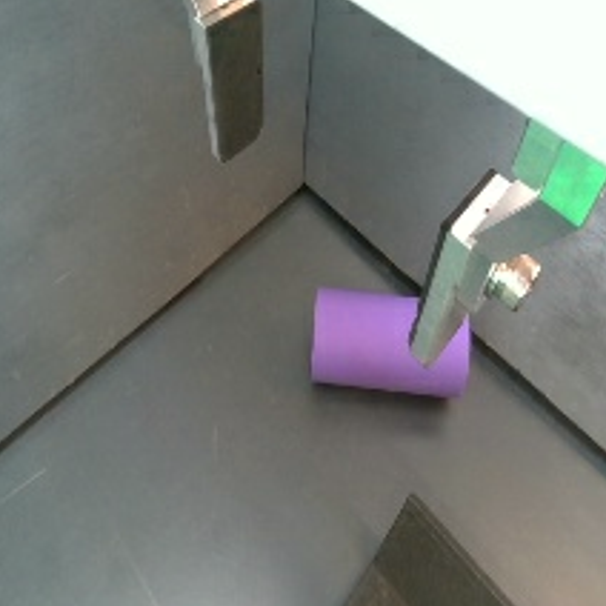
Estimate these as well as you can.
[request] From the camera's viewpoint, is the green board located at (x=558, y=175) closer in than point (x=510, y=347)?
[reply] Yes
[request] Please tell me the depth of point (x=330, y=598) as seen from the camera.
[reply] Estimated at 25.5 cm.
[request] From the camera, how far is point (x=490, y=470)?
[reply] About 29.4 cm from the camera.
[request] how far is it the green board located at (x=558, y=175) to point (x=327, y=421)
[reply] It's about 23.5 cm.
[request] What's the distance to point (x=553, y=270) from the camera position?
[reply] Depth: 31.1 cm.
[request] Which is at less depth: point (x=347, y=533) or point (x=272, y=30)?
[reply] Closer: point (x=347, y=533)
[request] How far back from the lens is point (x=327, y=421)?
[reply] I'd say 30.9 cm.
